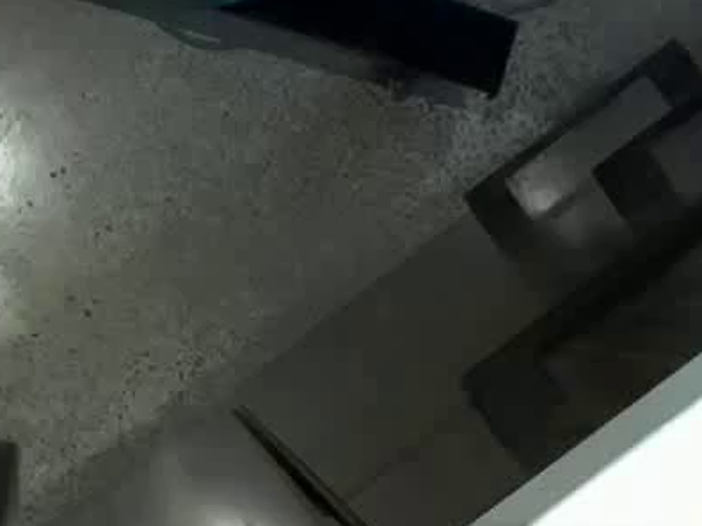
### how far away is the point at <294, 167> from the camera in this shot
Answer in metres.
That's 1.327 metres.

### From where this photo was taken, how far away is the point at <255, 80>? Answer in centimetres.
Roughly 132.3 centimetres from the viewpoint.

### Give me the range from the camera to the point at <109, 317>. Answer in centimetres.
Approximately 129.0 centimetres.

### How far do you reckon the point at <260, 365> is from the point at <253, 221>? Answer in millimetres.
That's roughly 145 millimetres.

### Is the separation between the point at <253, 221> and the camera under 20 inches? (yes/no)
no

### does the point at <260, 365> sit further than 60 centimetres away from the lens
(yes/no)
yes

